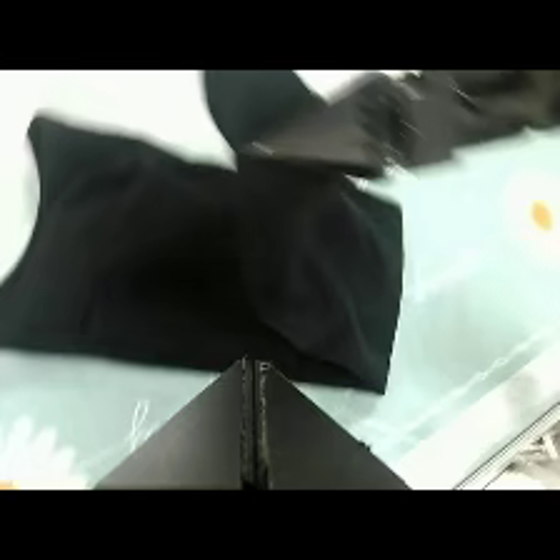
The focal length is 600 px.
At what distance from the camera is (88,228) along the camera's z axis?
0.450 metres

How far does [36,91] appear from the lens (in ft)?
1.473

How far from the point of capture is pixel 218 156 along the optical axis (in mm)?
509

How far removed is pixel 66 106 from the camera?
45.7 cm

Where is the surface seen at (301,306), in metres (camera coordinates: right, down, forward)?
(0.035, 0.014, 0.522)

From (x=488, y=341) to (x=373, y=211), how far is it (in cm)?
18.3

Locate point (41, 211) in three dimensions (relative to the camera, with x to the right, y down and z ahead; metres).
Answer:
(-0.159, -0.057, 0.436)

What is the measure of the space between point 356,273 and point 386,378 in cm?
10.0

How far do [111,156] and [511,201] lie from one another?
1.454 ft

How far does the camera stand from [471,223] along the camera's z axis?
2.077 feet

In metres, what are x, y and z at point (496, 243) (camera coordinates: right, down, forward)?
(0.253, -0.050, 0.644)

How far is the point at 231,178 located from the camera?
20.15 inches

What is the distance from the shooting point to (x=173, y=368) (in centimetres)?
46.1

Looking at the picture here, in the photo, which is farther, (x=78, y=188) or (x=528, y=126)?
(x=528, y=126)

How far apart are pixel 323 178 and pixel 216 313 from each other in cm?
17.0

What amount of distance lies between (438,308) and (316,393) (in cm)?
16.7

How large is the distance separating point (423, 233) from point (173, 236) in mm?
264

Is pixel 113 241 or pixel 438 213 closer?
pixel 113 241

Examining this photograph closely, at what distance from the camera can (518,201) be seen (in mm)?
673

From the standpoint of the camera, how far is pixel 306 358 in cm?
51.4
